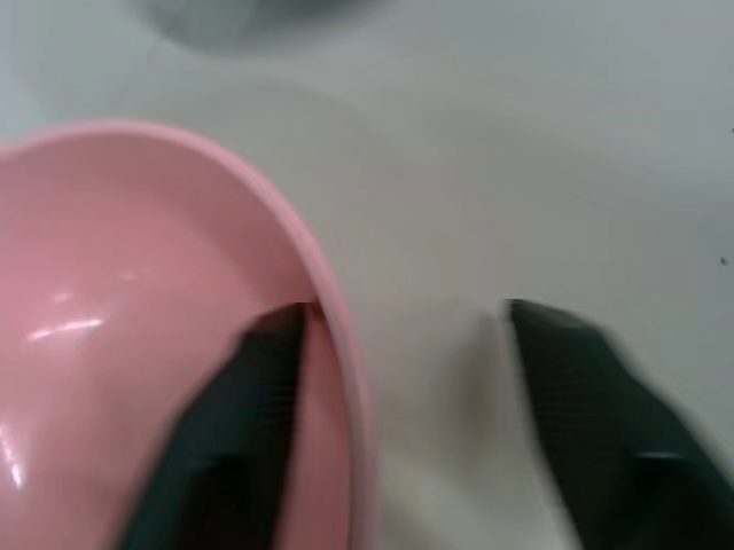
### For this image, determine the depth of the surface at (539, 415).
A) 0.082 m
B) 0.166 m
A

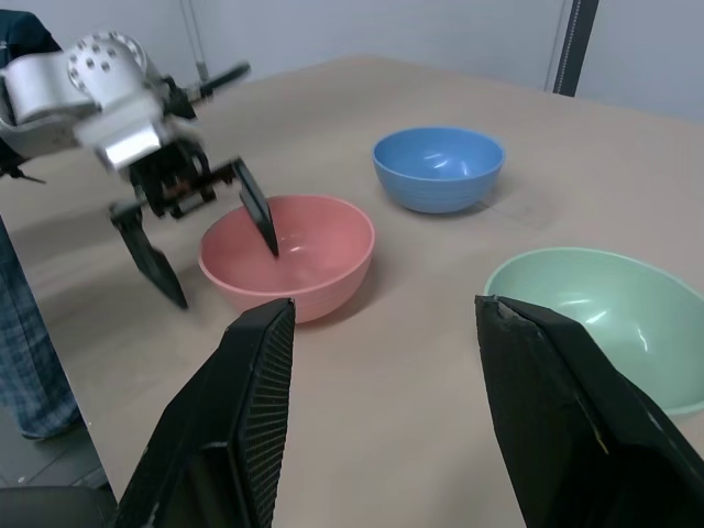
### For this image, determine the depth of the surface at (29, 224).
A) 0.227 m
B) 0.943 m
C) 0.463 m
C

